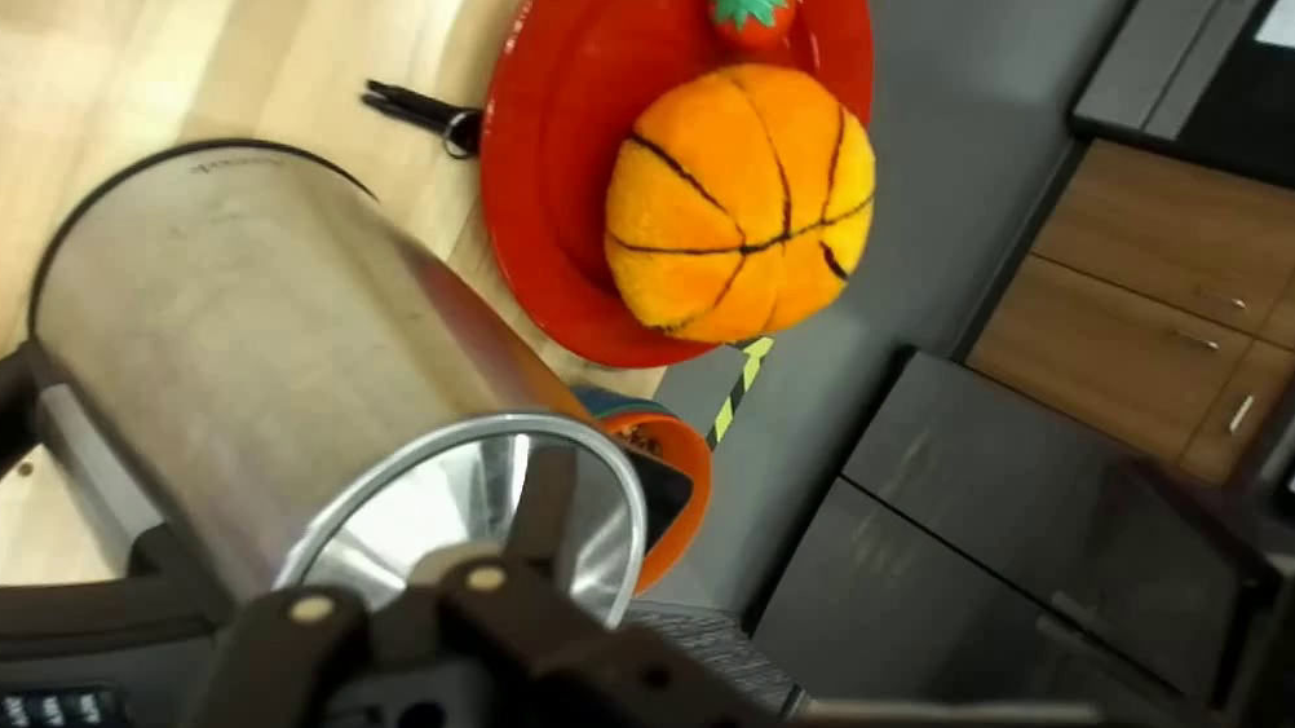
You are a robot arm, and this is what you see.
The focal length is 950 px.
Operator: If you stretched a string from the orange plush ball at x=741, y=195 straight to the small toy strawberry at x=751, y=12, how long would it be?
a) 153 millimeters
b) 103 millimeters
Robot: b)
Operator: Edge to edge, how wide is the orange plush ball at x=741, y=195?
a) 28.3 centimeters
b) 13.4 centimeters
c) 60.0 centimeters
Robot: b)
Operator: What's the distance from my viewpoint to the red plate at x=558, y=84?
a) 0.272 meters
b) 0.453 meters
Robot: b)
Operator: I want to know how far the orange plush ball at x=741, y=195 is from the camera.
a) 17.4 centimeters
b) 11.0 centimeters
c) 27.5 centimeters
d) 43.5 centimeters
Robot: d)
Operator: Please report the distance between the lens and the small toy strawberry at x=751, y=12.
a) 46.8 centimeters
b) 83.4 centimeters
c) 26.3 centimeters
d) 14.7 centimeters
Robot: a)
